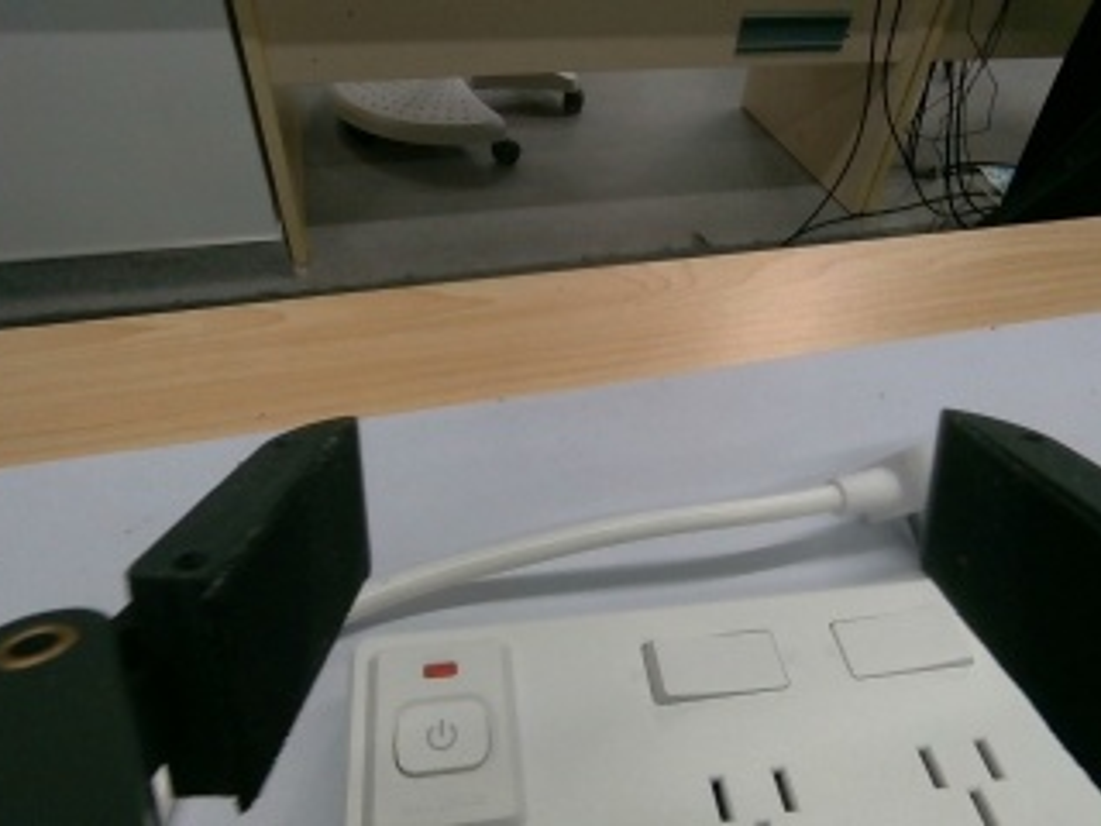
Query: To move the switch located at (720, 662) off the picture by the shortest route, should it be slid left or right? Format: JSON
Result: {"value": "right"}
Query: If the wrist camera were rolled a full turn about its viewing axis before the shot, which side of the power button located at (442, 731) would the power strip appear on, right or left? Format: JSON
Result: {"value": "right"}
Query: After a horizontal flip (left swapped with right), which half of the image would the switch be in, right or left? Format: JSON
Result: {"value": "left"}
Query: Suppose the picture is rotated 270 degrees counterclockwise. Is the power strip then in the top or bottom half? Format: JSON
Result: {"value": "bottom"}
